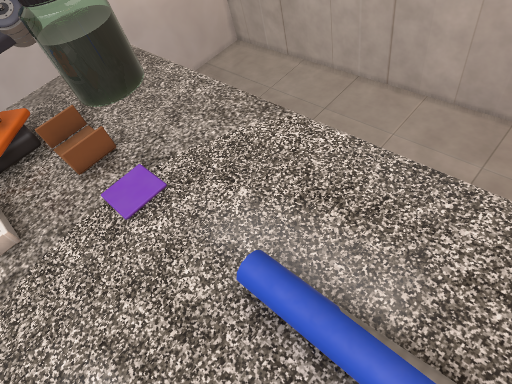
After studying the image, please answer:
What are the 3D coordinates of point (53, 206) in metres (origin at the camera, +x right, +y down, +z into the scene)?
(-0.410, 0.029, 0.700)

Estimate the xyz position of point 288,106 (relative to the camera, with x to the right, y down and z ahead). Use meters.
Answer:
(0.206, -0.542, 2.194)

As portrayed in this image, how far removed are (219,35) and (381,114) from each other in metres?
1.473

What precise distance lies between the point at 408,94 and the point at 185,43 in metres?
1.584

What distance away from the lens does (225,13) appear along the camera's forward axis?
2.665 meters

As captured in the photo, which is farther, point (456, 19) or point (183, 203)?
point (456, 19)

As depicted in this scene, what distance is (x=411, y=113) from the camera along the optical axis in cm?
193.4

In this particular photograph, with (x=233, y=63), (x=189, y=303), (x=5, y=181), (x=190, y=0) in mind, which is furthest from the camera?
(x=233, y=63)

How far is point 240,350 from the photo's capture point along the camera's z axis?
45.3 cm

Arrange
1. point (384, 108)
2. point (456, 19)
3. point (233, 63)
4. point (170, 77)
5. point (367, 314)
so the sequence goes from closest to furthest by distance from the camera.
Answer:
point (367, 314) < point (170, 77) < point (456, 19) < point (384, 108) < point (233, 63)

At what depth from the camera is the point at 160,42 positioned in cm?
239.0

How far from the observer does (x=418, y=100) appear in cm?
198.6

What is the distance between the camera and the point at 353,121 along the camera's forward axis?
1990mm

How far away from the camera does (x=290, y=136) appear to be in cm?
68.3

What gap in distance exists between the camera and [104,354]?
1.601ft

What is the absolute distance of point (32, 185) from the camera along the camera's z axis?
2.480 ft

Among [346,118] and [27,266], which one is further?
[346,118]

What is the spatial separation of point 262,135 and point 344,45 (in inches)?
68.58

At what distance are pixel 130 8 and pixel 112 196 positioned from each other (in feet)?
6.351

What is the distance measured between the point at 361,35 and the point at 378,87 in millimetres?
322

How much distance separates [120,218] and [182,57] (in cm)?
221.1

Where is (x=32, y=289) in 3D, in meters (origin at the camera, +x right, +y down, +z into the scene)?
(-0.377, 0.164, 0.583)
